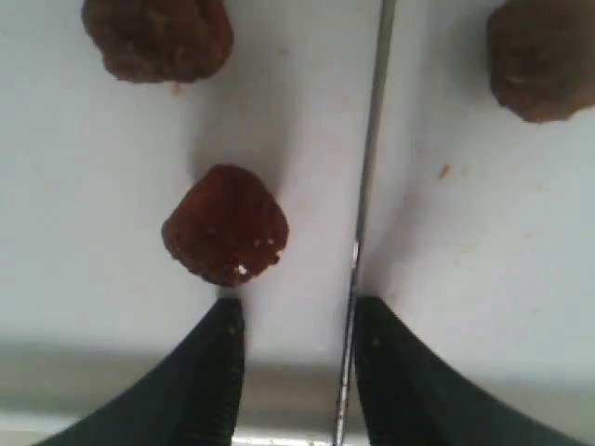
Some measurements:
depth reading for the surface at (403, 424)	3.0 inches
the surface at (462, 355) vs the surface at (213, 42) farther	the surface at (462, 355)
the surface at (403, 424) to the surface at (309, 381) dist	2.1 inches
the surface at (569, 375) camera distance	5.0 inches
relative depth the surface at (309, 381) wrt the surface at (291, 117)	0.8 inches
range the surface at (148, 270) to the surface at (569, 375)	4.6 inches
